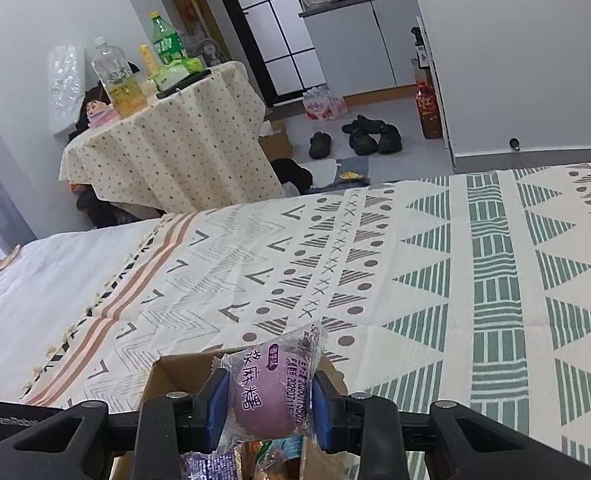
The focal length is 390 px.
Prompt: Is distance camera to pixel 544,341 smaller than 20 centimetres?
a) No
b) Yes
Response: a

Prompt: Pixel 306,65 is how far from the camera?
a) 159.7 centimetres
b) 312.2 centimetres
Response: b

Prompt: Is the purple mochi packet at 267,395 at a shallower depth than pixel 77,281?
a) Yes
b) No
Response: a

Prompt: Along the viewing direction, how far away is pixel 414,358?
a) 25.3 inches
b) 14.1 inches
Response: b

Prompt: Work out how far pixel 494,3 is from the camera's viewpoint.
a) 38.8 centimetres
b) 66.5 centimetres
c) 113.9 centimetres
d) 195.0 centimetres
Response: c

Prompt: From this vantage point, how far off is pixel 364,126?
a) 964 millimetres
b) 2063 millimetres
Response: b

